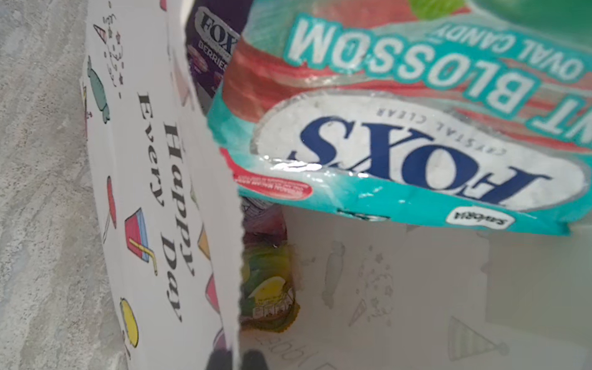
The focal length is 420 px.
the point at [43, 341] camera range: 11 inches
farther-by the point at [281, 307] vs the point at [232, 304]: 9 inches
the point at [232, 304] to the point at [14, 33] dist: 12 inches
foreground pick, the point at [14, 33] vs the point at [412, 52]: the point at [412, 52]
